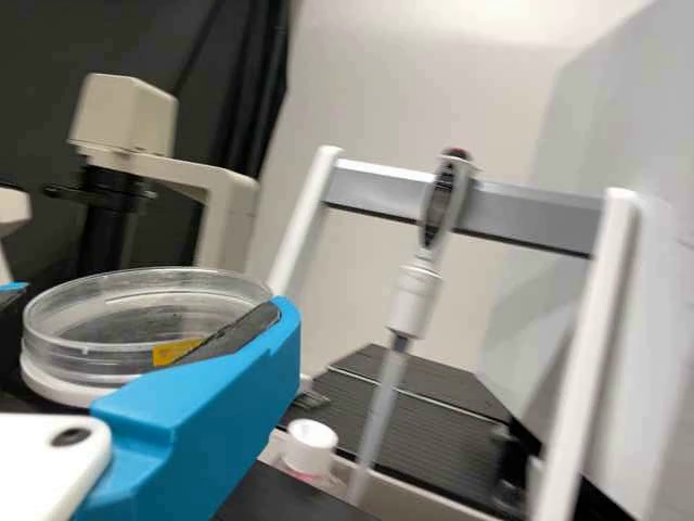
depth of pixel (407,465) (cm) = 44.4
camera-nearest of pixel (471,453) and pixel (280,481) = pixel (280,481)
pixel (68,102) vs pixel (568,421) farther = pixel (68,102)
camera proximity pixel (167,161) vs pixel (295,151) = pixel (167,161)
direct distance pixel (407,465)–pixel (68,102) (cm) = 87.8
measured distance pixel (280,481) to pixel (167,161) (cm) = 29.1
